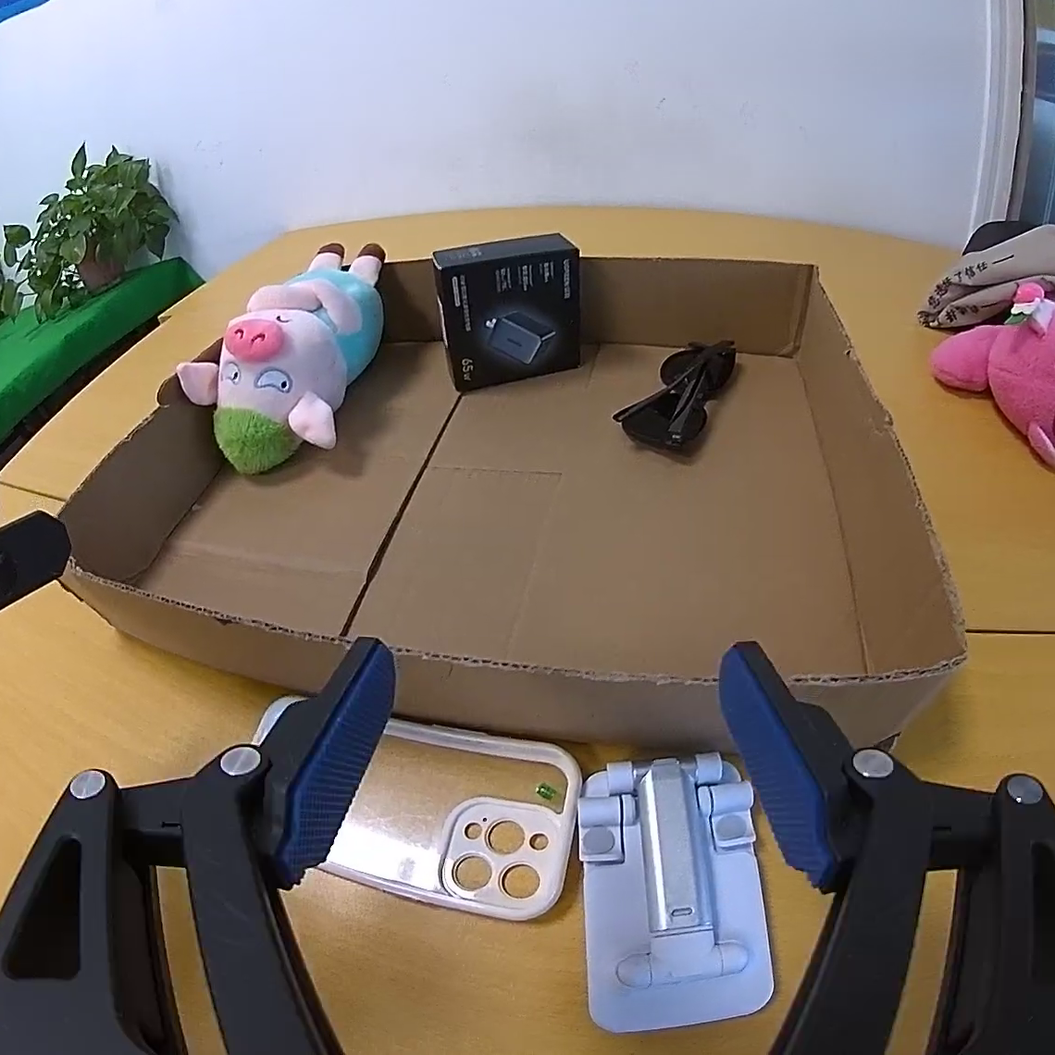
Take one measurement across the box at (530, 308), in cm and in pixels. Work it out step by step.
Real size ≈ 9.8 cm
Endpoints: (442, 321), (579, 301)
Apparent size = √((579 − 442)² + (321 − 301)²) = 138 px
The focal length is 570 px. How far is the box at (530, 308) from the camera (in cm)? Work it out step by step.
Depth = focal length × real size ÷ apparent size = 570 × 9.8 ÷ 138 = 40.5 cm
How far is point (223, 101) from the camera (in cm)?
77.3
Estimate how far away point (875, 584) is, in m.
0.227
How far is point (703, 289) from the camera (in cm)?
40.6
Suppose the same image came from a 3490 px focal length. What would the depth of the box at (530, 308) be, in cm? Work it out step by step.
Depth = focal length × real size ÷ apparent size = 3490 × 9.8 ÷ 138 = 247.8 cm
